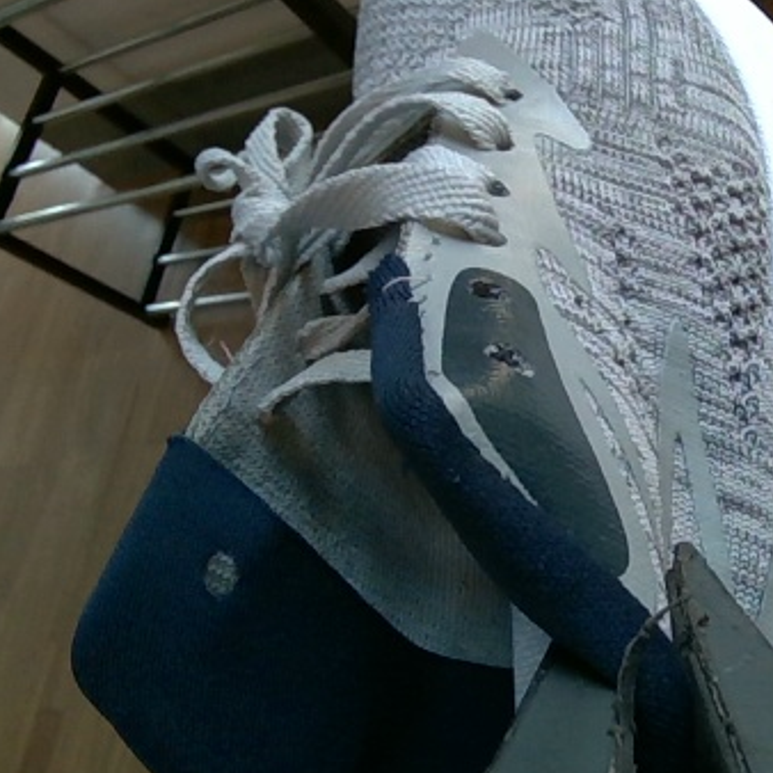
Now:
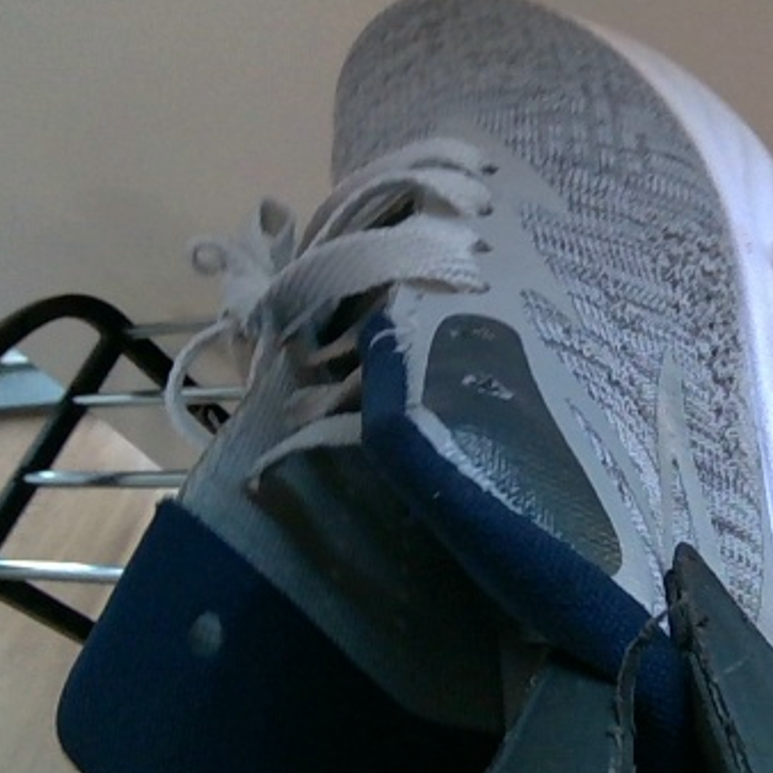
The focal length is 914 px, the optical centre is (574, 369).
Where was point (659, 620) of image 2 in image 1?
on the gripper
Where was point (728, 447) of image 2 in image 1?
moved
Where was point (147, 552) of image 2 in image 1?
on the gripper
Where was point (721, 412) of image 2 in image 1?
moved
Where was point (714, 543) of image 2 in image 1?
moved
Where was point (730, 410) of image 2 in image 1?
moved
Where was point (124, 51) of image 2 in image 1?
out of view
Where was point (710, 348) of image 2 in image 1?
moved
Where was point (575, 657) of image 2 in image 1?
on the gripper
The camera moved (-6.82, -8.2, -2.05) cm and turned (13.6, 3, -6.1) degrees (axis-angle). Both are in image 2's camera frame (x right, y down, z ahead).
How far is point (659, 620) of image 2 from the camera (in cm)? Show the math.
Match in image 1: it moves with the camera, so can't triangulate
Estimated depth ~ 8.3 cm
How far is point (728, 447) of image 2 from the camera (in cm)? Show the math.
Match in image 1: it moved, so can't triangulate
Estimated depth ~ 13.1 cm
